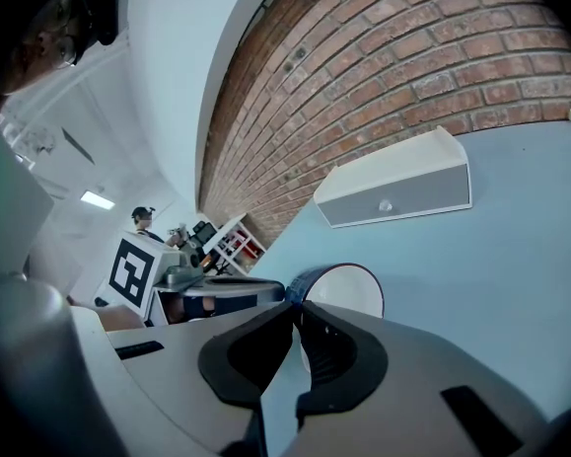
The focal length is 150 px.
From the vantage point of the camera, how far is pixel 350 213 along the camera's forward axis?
0.804ft

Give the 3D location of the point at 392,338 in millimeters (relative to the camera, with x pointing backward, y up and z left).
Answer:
(-51, -53, -51)

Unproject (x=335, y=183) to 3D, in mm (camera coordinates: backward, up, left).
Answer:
(-268, 87, -95)

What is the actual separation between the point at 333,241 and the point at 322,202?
7.4 centimetres

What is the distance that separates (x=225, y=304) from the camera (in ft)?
0.421

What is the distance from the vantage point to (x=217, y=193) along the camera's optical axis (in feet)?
5.925

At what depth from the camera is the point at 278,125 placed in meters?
0.579

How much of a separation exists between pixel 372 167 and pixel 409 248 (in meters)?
0.149

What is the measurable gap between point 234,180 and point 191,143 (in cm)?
44.2

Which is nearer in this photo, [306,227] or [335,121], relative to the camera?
[306,227]

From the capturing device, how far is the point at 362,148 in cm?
43.6

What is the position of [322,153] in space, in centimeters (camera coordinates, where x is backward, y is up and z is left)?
(-55.1, 30.2, -14.7)

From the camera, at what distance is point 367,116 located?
35.3 centimetres

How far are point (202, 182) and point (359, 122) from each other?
79.82 inches

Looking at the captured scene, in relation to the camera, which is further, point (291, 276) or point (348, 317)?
point (291, 276)

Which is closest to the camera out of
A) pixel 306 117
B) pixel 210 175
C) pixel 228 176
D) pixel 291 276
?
pixel 291 276

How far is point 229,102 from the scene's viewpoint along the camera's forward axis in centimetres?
62.2

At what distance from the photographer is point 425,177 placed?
0.436 ft

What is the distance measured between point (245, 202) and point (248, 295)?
1370mm

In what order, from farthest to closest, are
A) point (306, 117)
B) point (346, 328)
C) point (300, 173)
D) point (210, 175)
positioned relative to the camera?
point (210, 175), point (300, 173), point (306, 117), point (346, 328)

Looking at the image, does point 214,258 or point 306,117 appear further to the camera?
point 214,258

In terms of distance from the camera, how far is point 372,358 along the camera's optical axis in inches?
1.64
